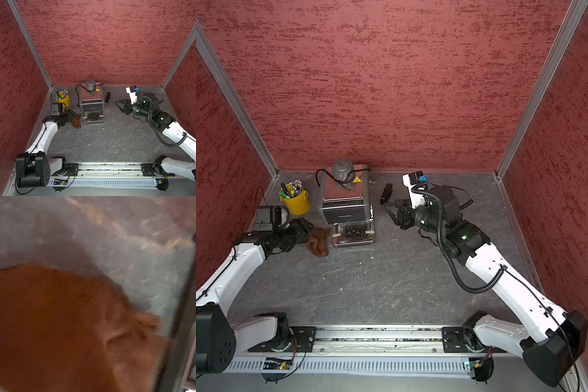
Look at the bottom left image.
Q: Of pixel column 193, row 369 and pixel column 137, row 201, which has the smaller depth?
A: Pixel column 193, row 369
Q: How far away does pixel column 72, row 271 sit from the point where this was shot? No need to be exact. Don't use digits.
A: Twenty centimetres
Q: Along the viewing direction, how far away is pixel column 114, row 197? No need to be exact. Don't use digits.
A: Twenty-two centimetres
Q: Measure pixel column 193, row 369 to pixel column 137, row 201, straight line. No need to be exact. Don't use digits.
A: Fourteen centimetres
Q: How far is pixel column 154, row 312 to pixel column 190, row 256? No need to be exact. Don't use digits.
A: Six centimetres
